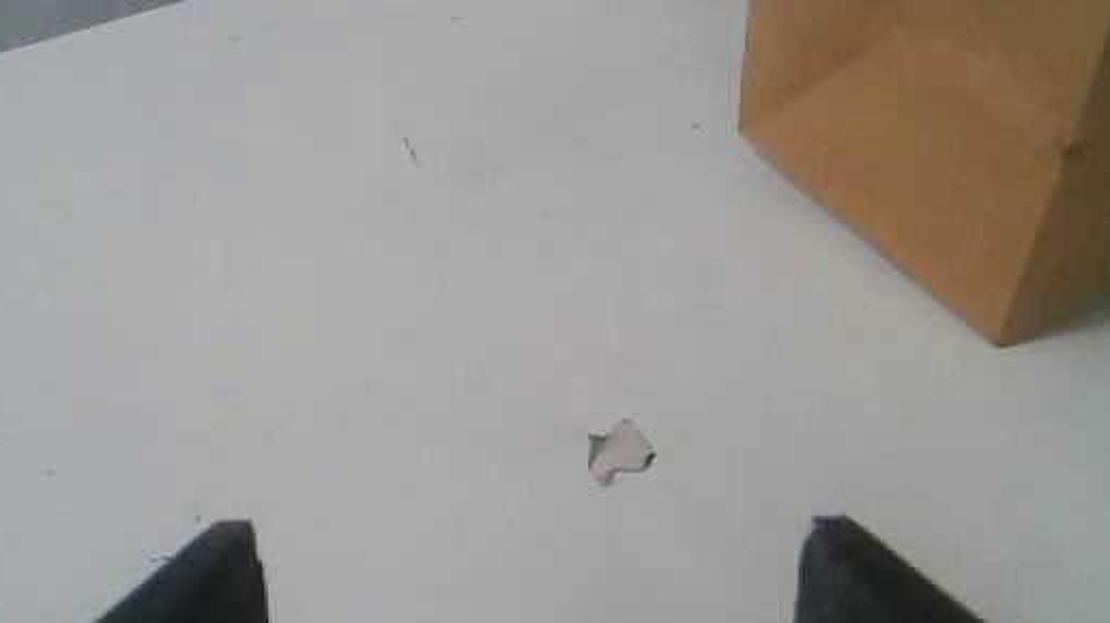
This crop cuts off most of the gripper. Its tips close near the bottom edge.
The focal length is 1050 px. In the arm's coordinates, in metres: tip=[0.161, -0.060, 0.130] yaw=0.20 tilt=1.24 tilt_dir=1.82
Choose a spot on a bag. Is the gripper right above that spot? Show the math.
Bag: pixel (971, 84)
Where the gripper would land: below the image
Offset right in the image ~ 0.116 m
Offset up in the image ~ 0.192 m
Image right, in the arm's axes = (cos(yaw), sin(yaw)) = (cos(0.20), sin(0.20)) = (0.980, 0.199)
Image up, in the arm's axes = (-sin(yaw), cos(yaw)) = (-0.199, 0.980)
Move = offset right * image right + offset up * image up = 0.116 * (0.980, 0.199) + 0.192 * (-0.199, 0.980) = (0.075, 0.211) m
Target = tip + move = (0.161, -0.060) + (0.075, 0.211) = (0.236, 0.151) m
Length of the move = sqrt(0.075**2 + 0.211**2) = 0.224 m
Lined up (within 0.02 m)? 0.224 >= 0.02, so no
